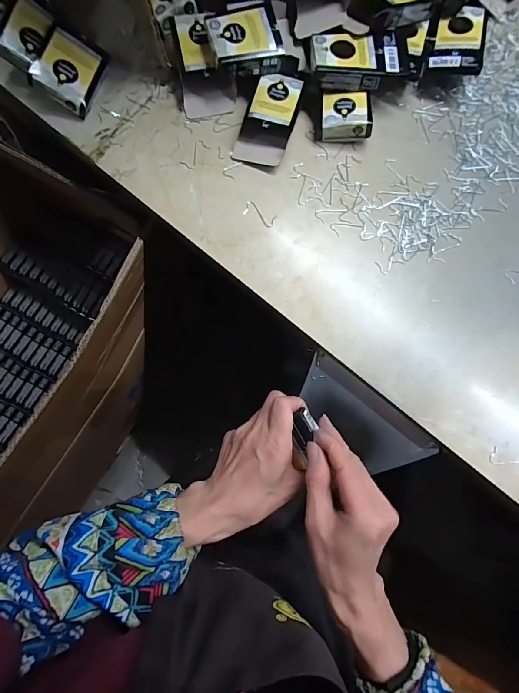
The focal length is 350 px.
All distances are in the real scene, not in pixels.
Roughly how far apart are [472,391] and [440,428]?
0.050m

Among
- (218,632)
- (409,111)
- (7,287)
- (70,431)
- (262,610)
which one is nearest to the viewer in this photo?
(218,632)

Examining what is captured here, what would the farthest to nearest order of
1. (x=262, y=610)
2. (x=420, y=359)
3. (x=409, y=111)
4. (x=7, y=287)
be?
(x=7, y=287)
(x=409, y=111)
(x=420, y=359)
(x=262, y=610)

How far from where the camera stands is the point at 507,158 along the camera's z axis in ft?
1.243

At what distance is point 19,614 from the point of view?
0.842ft

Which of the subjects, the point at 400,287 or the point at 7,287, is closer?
the point at 400,287

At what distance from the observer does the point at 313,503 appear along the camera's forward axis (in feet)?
0.905

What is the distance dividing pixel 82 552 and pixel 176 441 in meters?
0.722

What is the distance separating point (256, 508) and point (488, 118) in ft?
1.566

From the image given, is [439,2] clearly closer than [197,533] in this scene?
No

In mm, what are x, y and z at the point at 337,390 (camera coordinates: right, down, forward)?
(83, 46, 369)

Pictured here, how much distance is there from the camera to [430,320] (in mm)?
347

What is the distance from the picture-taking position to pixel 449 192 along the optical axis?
371 millimetres

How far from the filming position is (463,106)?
0.390 m

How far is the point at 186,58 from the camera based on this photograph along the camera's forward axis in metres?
0.365

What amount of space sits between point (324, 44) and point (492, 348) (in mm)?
351

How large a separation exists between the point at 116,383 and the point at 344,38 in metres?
0.513

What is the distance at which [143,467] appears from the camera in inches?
39.97

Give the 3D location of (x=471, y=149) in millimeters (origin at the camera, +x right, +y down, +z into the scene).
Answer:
(233, -215, 381)

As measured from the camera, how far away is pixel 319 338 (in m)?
0.342

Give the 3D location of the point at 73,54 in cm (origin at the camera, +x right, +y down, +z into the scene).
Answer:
(-19.2, -30.0, 35.7)

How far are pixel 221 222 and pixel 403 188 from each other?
198 mm

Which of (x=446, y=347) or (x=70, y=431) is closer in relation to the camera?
(x=446, y=347)
